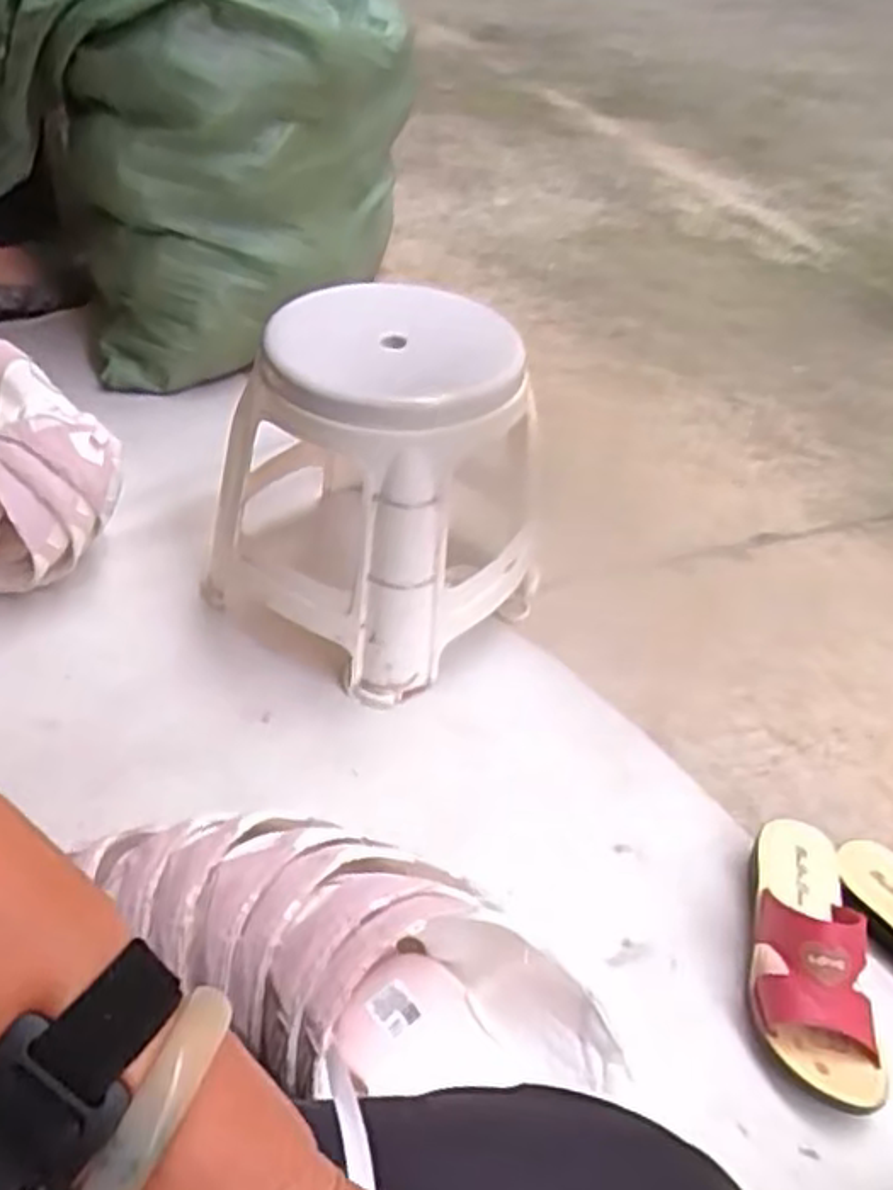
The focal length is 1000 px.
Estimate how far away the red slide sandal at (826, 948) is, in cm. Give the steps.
Edge pixels: (797, 820), (837, 1106)
Actual span ~ 22.3 cm
Span in the image = sqrt((837 - 797)**2 + (1106 - 820)**2) = 289 px
Distance = focal length * actual span / span in the image = 1000 * 22.3 / 289 = 77.2 cm
